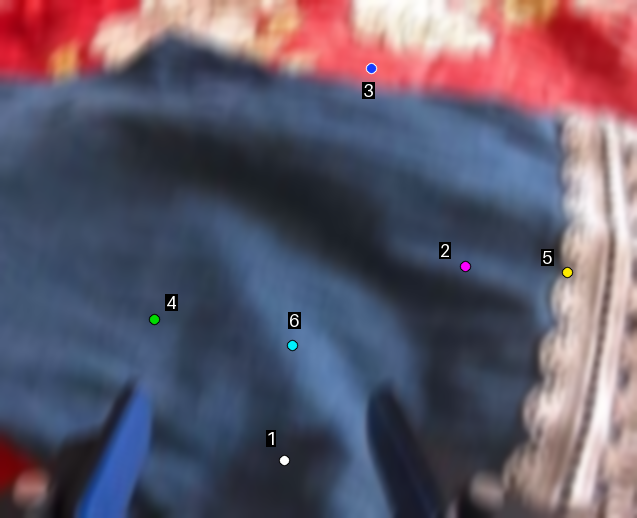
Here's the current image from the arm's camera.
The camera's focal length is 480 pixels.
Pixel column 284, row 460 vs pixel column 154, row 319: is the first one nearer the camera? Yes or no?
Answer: yes
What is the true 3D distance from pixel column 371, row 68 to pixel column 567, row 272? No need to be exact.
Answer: It comes to 180 millimeters.
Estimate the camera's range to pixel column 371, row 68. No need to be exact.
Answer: 270 millimeters, roughly.
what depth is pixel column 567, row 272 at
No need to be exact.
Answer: Looks like 142 millimeters.
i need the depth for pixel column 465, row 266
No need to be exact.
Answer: Somewhere near 148 millimeters.
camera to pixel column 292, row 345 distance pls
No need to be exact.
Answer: Close to 141 millimeters.
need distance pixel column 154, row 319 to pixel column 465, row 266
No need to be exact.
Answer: It's about 104 millimeters.
